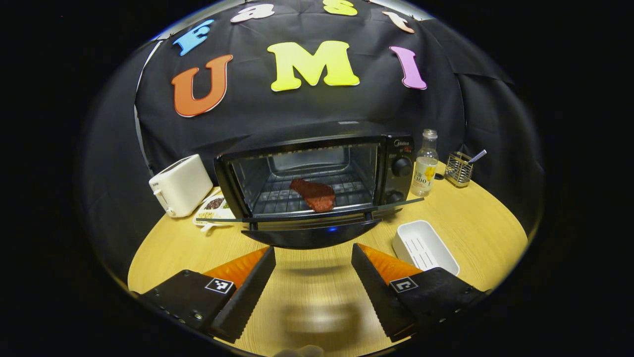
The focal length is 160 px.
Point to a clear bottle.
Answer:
(426,163)

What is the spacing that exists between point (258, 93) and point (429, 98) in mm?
780

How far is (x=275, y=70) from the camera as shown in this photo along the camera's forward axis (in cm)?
44.8

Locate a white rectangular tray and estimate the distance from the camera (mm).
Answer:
(424, 246), 208 mm

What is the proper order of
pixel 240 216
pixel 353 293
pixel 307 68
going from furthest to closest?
1. pixel 307 68
2. pixel 240 216
3. pixel 353 293

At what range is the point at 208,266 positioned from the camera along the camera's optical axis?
0.727 feet

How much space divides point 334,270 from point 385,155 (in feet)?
0.73

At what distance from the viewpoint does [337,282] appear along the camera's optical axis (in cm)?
19.2

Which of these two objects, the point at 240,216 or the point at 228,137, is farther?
the point at 228,137

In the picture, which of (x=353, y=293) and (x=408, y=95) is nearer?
(x=353, y=293)

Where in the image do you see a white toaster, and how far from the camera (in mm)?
[179,185], 339 mm

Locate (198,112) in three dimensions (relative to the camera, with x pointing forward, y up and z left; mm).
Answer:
(447, 319, 467)

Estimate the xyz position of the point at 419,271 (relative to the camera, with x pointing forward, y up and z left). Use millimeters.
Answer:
(76, -71, -73)

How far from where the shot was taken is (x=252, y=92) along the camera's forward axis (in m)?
0.47

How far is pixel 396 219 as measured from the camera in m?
0.30

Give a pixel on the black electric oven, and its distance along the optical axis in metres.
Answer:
(391,148), 0.218 metres

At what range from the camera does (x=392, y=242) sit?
9.71 inches

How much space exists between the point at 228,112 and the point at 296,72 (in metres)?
0.32

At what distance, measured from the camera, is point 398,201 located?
258 mm

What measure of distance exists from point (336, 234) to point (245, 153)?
7.36 inches

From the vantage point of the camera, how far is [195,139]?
486mm

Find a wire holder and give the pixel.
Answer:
[458, 168]
